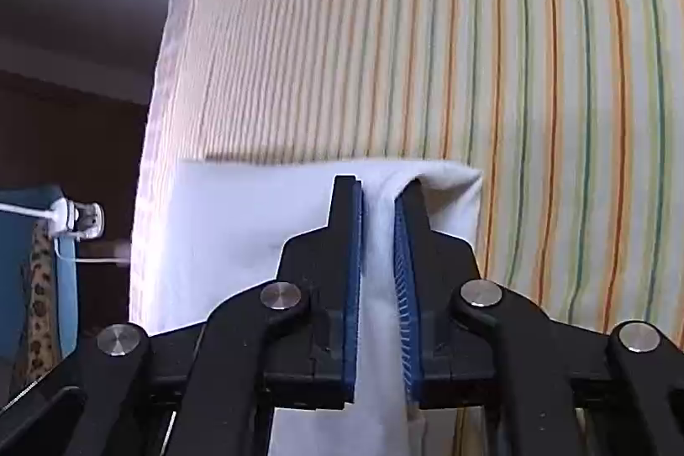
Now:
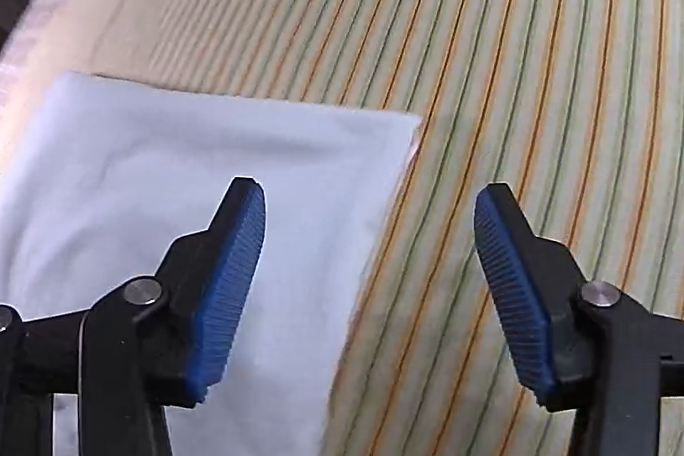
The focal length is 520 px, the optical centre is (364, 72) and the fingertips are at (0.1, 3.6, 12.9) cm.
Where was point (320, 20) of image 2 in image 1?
[367, 33]
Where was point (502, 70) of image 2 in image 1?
[563, 36]
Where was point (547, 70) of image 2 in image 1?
[618, 16]
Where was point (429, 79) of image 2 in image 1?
[486, 71]
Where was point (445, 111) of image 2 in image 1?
[511, 114]
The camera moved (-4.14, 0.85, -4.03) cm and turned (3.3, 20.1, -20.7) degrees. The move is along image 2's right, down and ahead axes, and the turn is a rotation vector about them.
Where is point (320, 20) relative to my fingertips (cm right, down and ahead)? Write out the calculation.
Same point in image 1: (367, 33)
Lens distortion: small
With the camera's turn undone = (367, 33) rotated by (-3.3, -20.1, 20.7) degrees = (191, 31)
Parallax in x = 191 - 320 = -129 px
Pixels from centre = 191 - 364 = -173 px
Depth = (focal length * move right - pixels from centre * move ahead) / parallax = (520 * (-4.14) - (-173) * (-4.03)) / (-129) = (-2152.8 - 697.19) / (-129) = -2849.99 / (-129) = 22.1 cm
Right of the camera = (x - centre x) * depth / focal length = (320 - 364) * 22.1 / 520 = -1.9 cm
Down from the camera = (y - centre y) * depth / focal length = (20 - 72) * 22.1 / 520 = -2.2 cm
From the fingertips = (right, down, depth) - fingertips = (-1.9, -2.2, 22.1) - (0.1, 3.6, 12.9) = (-2.0, -5.8, 9.2) cm
Between the fingers? no
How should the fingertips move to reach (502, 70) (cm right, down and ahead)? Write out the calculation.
Same point in image 1: (563, 36)
Lens distortion: small
With the camera's turn undone = (563, 36) rotated by (-3.3, -20.1, 20.7) degrees = (370, 103)
Parallax in x = 370 - 502 = -132 px
Pixels from centre = 370 - 364 = 6 px
Depth = (focal length * move right - pixels from centre * move ahead) / parallax = (520 * (-4.14) - 6 * (-4.03)) / (-132) = (-2152.8 - (-24.18)) / (-132) = -2128.62 / (-132) = 16.1 cm
Right of the camera = (x - centre x) * depth / focal length = (502 - 364) * 16.1 / 520 = 4.3 cm
Down from the camera = (y - centre y) * depth / focal length = (70 - 72) * 16.1 / 520 = -0.1 cm
From the fingertips = (right, down, depth) - fingertips = (4.3, -0.1, 16.1) - (0.1, 3.6, 12.9) = (4.2, -3.7, 3.2) cm
Between the fingers? no
